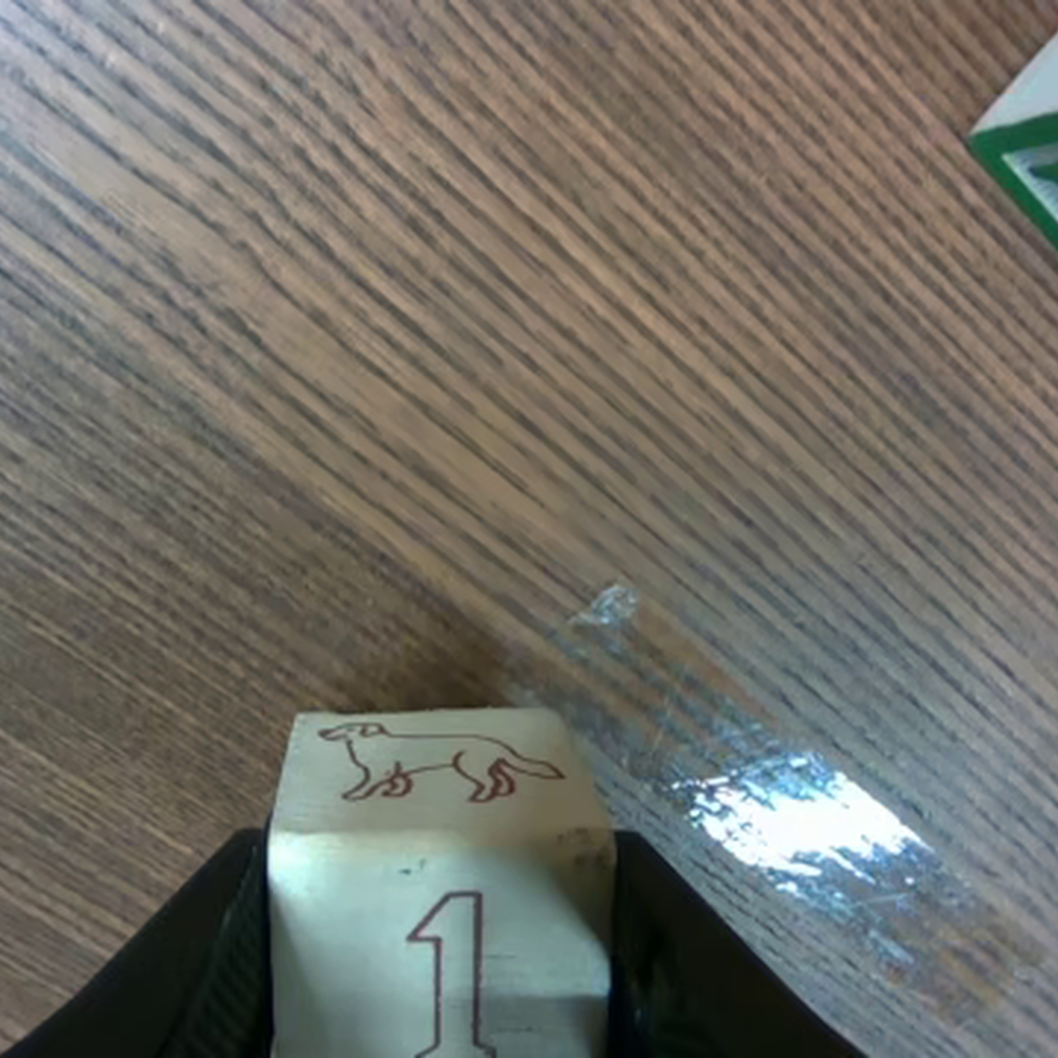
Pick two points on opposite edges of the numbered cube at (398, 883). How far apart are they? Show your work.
True size ~ 3.0 cm
Edge pixels: (268, 883), (609, 883)
Size in pixels = 609 - 268 = 341 px
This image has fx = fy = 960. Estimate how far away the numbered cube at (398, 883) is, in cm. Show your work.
Depth = focal length * true size / size in pixels = 960 * 3.0 / 341 = 8.4 cm
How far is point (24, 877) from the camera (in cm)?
11.7
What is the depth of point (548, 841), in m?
0.084
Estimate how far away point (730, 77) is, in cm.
10.3
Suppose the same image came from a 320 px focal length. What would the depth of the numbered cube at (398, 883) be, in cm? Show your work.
Depth = focal length * true size / size in pixels = 320 * 3.0 / 341 = 2.8 cm
